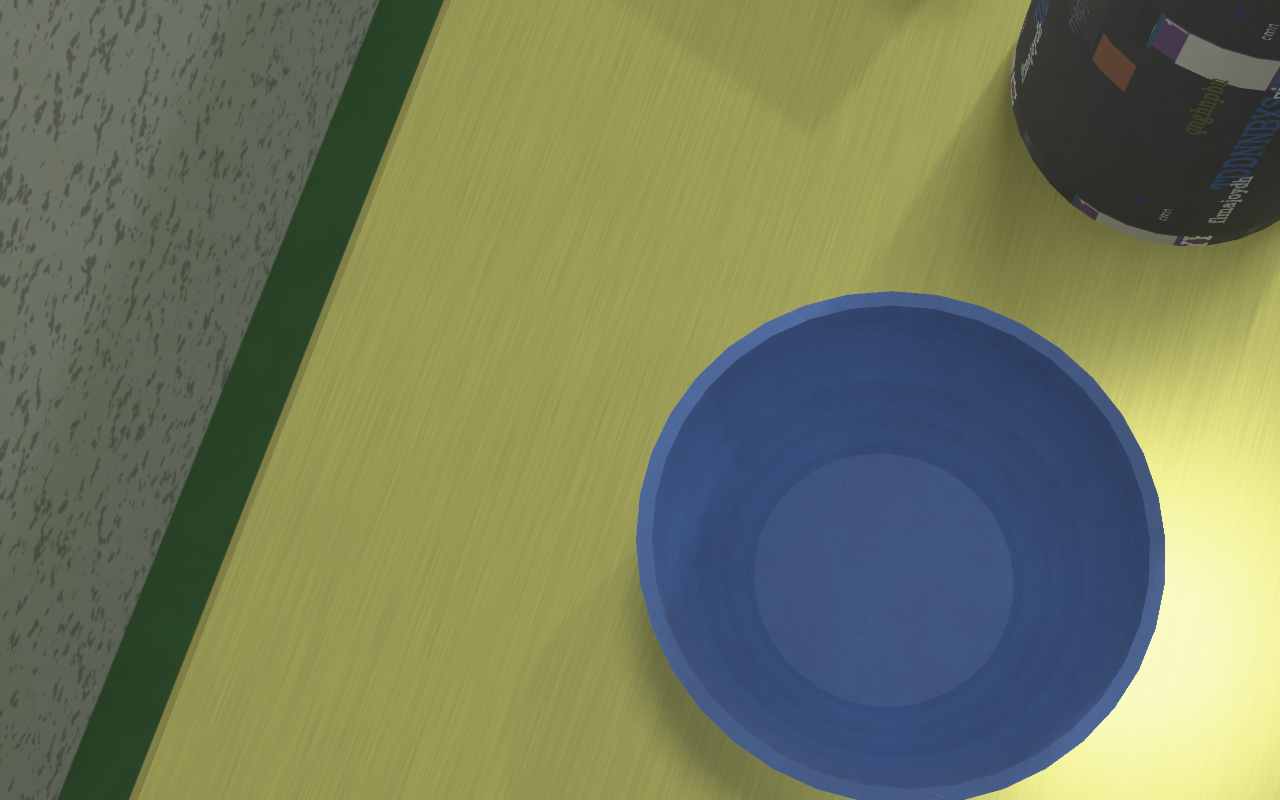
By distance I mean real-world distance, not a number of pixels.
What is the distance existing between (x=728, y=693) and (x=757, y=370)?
64 mm

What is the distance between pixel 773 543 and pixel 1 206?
471 mm

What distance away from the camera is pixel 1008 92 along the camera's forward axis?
53.0 centimetres

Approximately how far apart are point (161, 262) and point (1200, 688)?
0.69m

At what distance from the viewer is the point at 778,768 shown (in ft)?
1.48

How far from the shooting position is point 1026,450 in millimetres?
491

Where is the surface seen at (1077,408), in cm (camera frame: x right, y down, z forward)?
(8.5, 0.2, 47.8)

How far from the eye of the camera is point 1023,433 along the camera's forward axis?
490 mm

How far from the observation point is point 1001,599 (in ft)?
1.61

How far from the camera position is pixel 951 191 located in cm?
52.3

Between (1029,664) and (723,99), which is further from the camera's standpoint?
(723,99)

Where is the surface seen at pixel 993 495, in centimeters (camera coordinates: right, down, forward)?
(7.1, 1.9, 49.6)

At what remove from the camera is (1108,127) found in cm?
47.8

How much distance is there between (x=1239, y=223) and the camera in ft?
1.65

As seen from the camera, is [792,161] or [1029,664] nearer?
[1029,664]

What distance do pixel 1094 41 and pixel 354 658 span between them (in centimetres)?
18.7

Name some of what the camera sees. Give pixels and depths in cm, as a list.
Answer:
- bowl (901, 547): 49.4 cm

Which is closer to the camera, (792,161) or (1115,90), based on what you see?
(1115,90)
